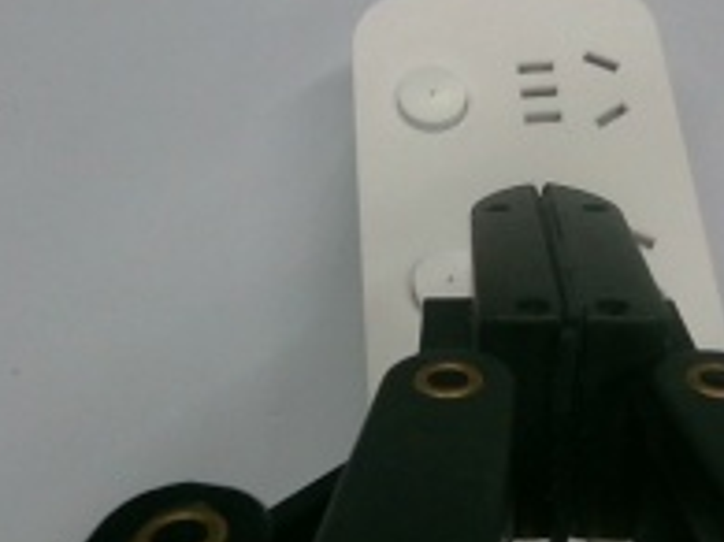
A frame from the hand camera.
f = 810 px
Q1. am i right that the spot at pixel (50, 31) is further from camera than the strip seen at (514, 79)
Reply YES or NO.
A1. YES.

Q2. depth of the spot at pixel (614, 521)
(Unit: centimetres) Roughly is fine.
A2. 8 centimetres.

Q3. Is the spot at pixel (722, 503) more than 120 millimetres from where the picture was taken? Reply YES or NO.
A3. NO.

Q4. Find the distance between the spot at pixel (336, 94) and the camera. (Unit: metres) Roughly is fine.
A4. 0.22 metres.

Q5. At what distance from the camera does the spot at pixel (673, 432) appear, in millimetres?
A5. 69 millimetres.

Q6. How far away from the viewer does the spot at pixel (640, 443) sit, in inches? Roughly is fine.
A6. 3 inches.

